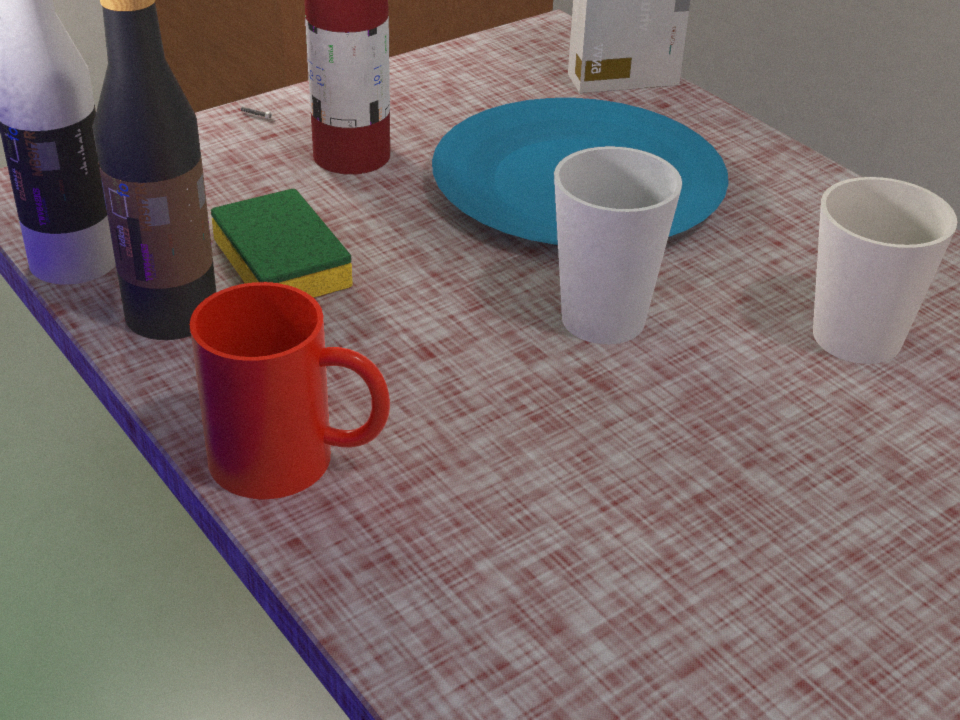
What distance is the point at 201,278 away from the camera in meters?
0.84

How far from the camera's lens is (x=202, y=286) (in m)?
0.85

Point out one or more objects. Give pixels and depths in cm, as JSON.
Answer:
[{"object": "sponge", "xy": [282, 243], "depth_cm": 89.9}, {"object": "cup", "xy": [872, 273], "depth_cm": 80.5}]

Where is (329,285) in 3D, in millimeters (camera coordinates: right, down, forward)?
(-100, -49, 894)

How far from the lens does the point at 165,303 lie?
2.749ft

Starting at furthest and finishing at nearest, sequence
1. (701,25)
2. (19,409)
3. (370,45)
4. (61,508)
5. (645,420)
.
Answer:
1. (701,25)
2. (19,409)
3. (61,508)
4. (370,45)
5. (645,420)

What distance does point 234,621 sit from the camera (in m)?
1.60

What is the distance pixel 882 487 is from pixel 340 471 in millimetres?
308

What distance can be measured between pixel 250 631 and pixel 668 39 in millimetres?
859

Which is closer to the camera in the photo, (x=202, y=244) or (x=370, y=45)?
(x=202, y=244)

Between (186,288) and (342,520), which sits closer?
(342,520)

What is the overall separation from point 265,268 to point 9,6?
219 millimetres

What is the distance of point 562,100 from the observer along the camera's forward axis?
1.09 meters

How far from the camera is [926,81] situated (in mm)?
2783

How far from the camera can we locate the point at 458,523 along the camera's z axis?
734 millimetres

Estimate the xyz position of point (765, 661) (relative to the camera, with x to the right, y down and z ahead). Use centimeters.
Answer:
(14.1, 14.9, 66.4)

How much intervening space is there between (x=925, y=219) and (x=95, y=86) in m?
2.14

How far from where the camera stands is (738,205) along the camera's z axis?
1.00 metres
